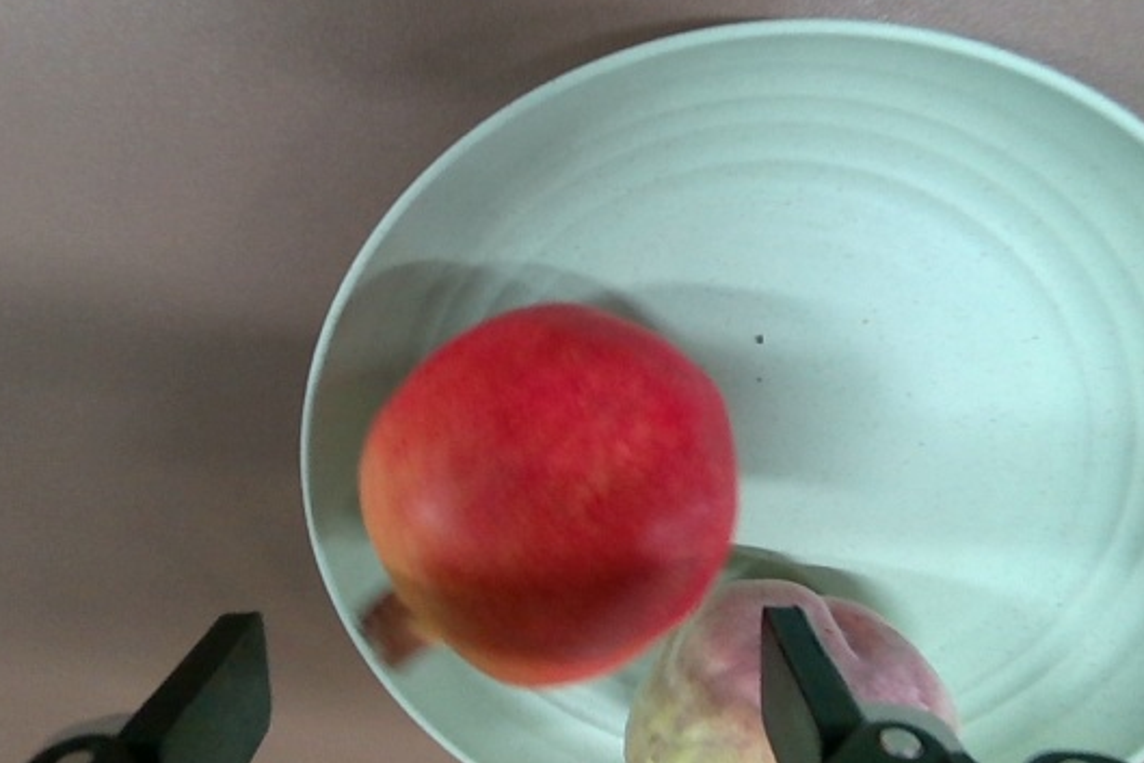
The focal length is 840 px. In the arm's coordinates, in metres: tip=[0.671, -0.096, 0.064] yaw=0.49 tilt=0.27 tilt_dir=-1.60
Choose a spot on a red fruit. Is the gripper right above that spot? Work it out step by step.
Red fruit: pixel (548, 474)
Going straight down, the gripper lands at: (514, 625)
Gap right in the picture ≈ 0.007 m
Gap up in the picture ≈ 0.032 m
Picture right, in the arm's axes = (cos(yaw), sin(yaw)) = (cos(0.49), sin(0.49)) = (0.882, 0.471)
Picture up, in the arm's axes = (-sin(yaw), cos(yaw)) = (-0.471, 0.882)
Move = gap right * picture right + gap up * picture up = 0.007 * (0.882, 0.471) + 0.032 * (-0.471, 0.882) = (-0.009, 0.032) m
Target = tip + move = (0.671, -0.096) + (-0.009, 0.032) = (0.662, -0.064) m
Length of the move = sqrt((-0.009)^2 + 0.032^2) = 0.033 m
Lined up (within 0.02 m)? 0.033 >= 0.02, so no
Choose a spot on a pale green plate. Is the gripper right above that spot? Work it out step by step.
Pale green plate: pixel (961, 295)
Going straight down, the gripper lands at: (514, 625)
Gap right in the picture ≈ 0.094 m
Gap up in the picture ≈ 0.053 m
Picture right, in the arm's axes = (cos(yaw), sin(yaw)) = (cos(0.49), sin(0.49)) = (0.882, 0.471)
Picture up, in the arm's axes = (-sin(yaw), cos(yaw)) = (-0.471, 0.882)
Move = gap right * picture right + gap up * picture up = 0.094 * (0.882, 0.471) + 0.053 * (-0.471, 0.882) = (0.058, 0.091) m
Target = tip + move = (0.671, -0.096) + (0.058, 0.091) = (0.729, -0.005) m
Length of the move = sqrt(0.058^2 + 0.091^2) = 0.108 m
Lined up (within 0.02 m)? 0.108 >= 0.02, so no
